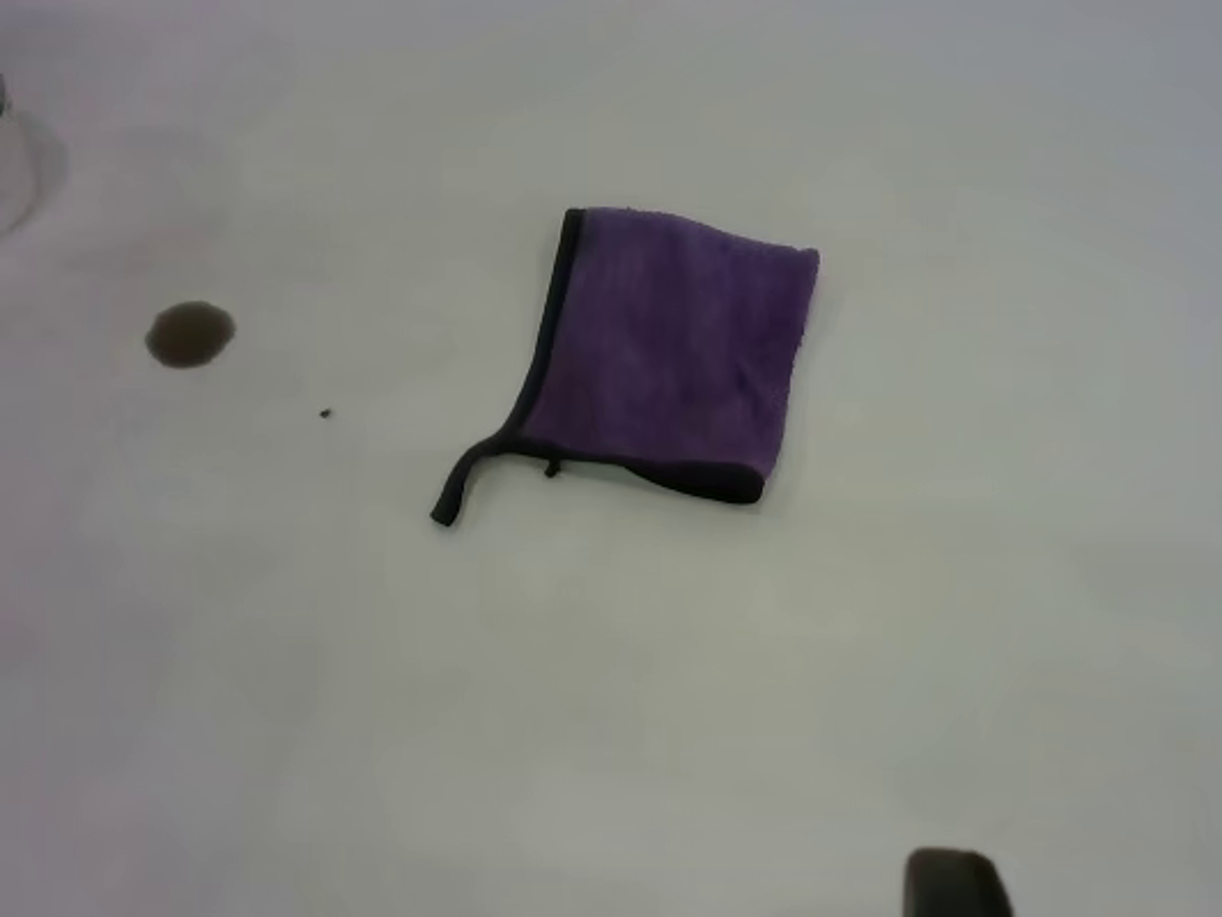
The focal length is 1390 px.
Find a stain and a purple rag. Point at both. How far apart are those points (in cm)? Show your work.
Stain: pixel (191, 334), depth ≈ 58.8 cm
Purple rag: pixel (676, 320), depth ≈ 57.9 cm
Gap across the image ≈ 20.2 cm
Depth gap = 58.8 - 57.9 = 0.9 cm
Straight-line distance = sqrt(gap across the image^2 + depth gap^2) = sqrt(20.2^2 + 0.9^2) = 20.2 cm
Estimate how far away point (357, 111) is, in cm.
65.9
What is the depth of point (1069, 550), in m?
0.55
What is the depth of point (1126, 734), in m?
0.51
